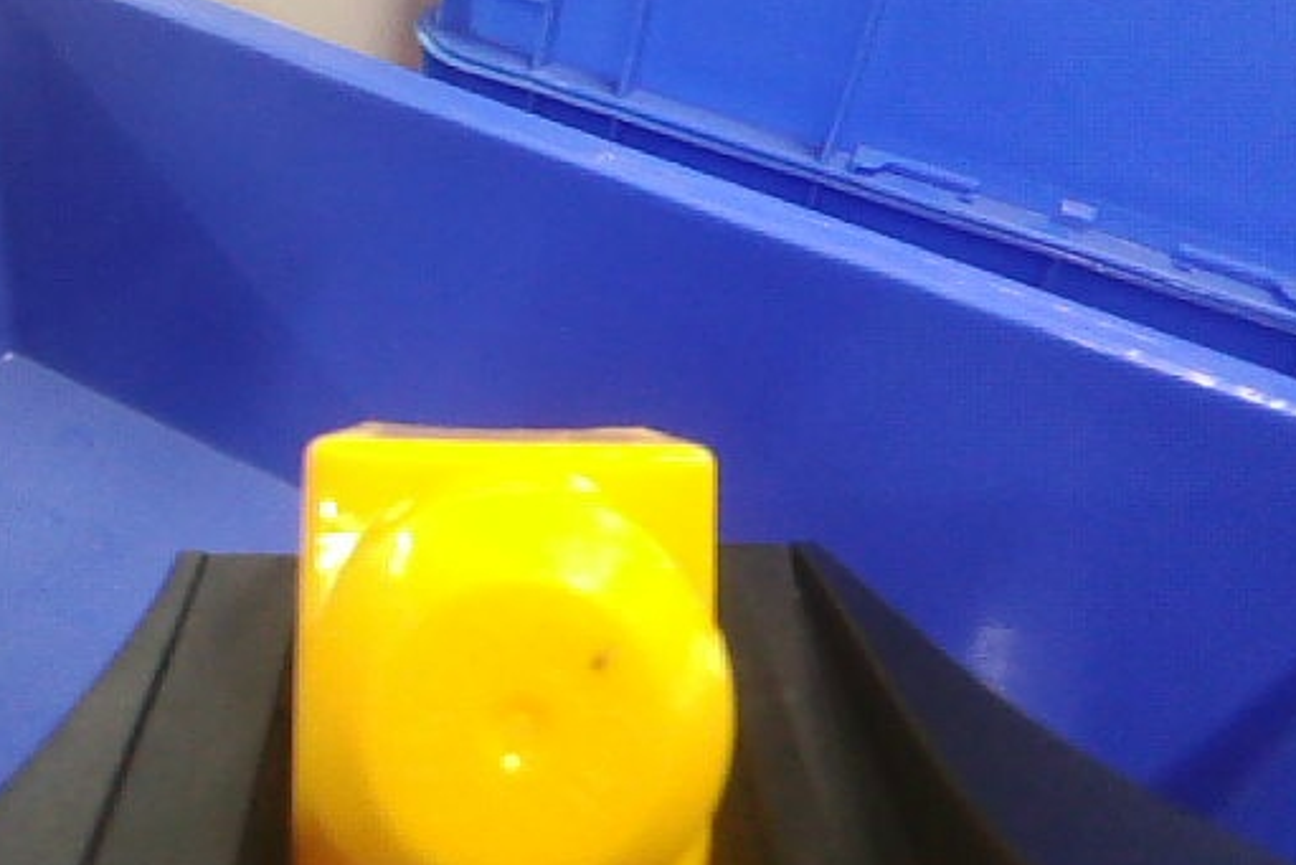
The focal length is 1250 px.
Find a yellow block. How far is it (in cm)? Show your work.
Pixel: (518, 719)
Edges: (298, 689), (731, 689)
Size in the image = 731 - 298 = 433 px
Real size: about 2.8 cm
Depth = focal length * real size / size in the image = 1250 * 2.8 / 433 = 8.1 cm
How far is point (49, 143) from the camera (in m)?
0.442
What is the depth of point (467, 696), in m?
0.077
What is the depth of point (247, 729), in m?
0.088
